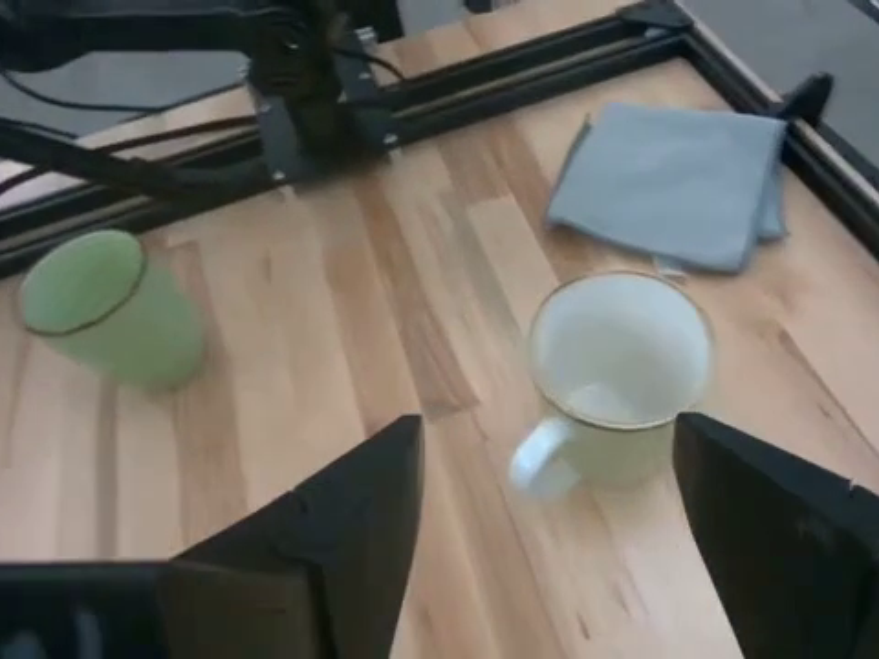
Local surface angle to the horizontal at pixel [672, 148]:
5 deg
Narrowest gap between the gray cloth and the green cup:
10.8 inches
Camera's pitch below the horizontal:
56 deg
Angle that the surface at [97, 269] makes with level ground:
11 deg
